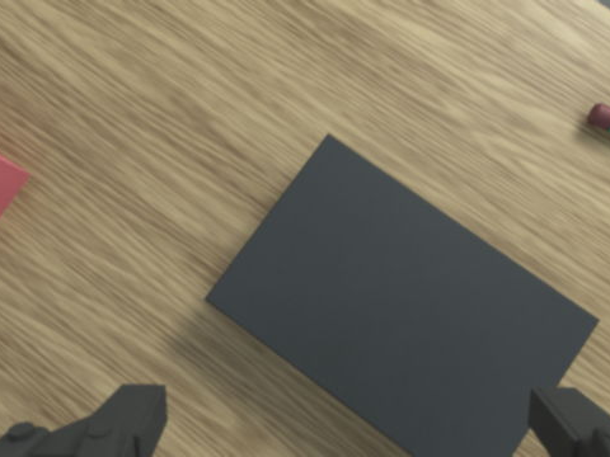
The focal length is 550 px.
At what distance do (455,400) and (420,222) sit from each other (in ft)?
0.232

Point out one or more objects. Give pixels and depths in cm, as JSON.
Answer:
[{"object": "box", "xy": [400, 310], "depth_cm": 21.8}]

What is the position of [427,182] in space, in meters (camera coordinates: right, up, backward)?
(0.056, 0.021, -0.250)

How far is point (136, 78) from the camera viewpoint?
0.259 m

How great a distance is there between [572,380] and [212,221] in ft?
0.563

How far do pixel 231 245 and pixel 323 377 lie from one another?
0.238 feet

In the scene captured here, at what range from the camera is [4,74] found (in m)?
0.260

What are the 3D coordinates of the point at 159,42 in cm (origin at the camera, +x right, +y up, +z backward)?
(-7.0, 9.0, -26.2)

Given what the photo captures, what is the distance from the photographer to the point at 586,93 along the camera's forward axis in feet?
0.839

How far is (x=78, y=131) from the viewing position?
0.839ft

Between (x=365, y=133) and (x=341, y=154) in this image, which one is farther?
(x=365, y=133)

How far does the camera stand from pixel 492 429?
0.210 meters

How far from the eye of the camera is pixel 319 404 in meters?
0.236

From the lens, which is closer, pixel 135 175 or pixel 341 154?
pixel 341 154

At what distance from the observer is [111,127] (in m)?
0.256

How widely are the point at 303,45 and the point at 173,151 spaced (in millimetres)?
80

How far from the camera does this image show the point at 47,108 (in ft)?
0.845
